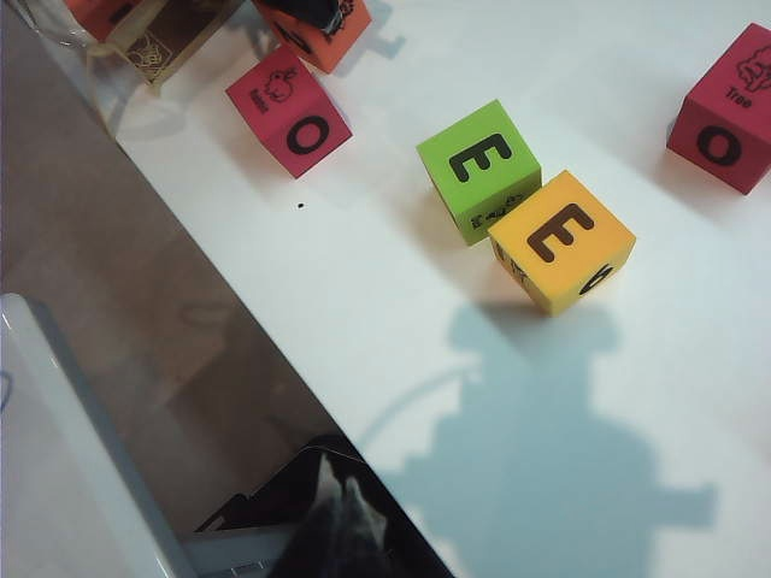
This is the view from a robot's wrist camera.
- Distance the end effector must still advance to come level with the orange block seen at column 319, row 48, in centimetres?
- 33.8 centimetres.
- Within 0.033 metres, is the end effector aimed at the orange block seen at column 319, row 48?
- No.
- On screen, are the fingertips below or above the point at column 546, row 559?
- Above.
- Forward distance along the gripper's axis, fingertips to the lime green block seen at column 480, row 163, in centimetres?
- 22.2 centimetres.
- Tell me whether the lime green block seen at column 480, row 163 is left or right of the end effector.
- Right.
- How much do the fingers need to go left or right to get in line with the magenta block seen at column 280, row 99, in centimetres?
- Left: 6.7 centimetres.
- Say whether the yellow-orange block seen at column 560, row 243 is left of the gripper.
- No.
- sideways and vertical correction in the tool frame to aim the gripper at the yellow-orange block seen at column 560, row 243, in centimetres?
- Right: 8.8 centimetres, down: 4.1 centimetres.
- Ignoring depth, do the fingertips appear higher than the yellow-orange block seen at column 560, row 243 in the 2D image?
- No.
